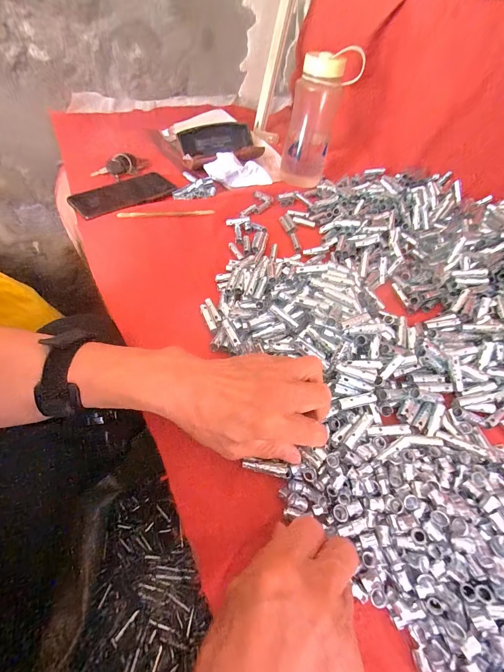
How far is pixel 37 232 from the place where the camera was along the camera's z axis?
0.666 metres

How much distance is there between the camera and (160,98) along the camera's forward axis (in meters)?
0.623

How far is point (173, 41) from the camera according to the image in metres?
0.571

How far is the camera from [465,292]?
37.4cm

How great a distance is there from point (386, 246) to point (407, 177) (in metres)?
0.183

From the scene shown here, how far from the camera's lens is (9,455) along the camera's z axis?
1.218 ft

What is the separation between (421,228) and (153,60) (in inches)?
24.25

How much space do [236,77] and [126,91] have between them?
266 mm

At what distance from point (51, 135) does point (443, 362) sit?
794 mm

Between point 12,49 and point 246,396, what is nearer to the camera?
point 246,396

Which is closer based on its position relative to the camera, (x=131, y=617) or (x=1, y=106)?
(x=131, y=617)

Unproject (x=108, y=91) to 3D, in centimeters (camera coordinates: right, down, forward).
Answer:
(-28.2, -47.8, 55.5)

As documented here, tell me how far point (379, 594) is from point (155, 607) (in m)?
0.375

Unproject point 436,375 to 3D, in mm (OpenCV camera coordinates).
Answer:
(203, 44, 312)

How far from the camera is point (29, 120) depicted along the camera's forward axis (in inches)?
21.03

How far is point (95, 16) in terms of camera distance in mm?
482

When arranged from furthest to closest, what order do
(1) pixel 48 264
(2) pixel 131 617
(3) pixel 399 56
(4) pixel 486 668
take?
(1) pixel 48 264 > (3) pixel 399 56 > (2) pixel 131 617 > (4) pixel 486 668

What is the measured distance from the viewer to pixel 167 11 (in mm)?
535

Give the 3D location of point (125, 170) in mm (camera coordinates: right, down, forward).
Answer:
(-241, -315, 540)

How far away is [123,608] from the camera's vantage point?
1.366ft

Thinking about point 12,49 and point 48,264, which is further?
point 48,264

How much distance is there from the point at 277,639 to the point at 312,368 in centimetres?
16.4

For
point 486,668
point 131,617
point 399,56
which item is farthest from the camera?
point 399,56
